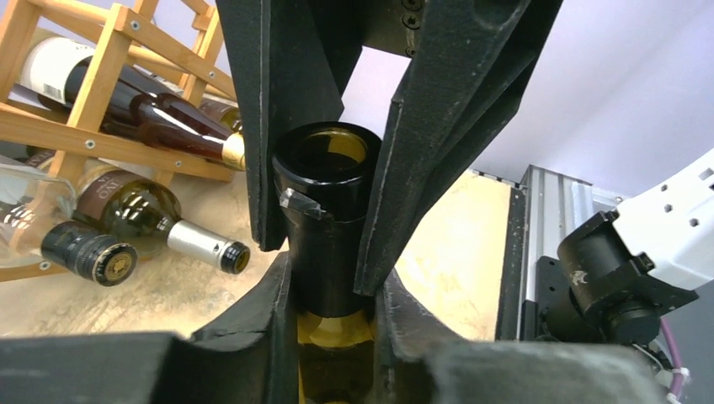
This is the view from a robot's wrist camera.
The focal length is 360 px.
nearer item, point (668, 272) vs point (400, 296) ... Point (400, 296).
nearer item, point (441, 73) vs point (490, 235) ... Point (441, 73).
nearer item, point (476, 353) vs point (549, 219) ... Point (476, 353).
distance from point (441, 73) to point (476, 353) ... 2.1 inches.
point (400, 296) distance from point (668, 272) ... 10.1 inches.
true distance point (68, 94) to point (549, 219) ... 22.9 inches.
depth to point (68, 94) ... 13.0 inches.
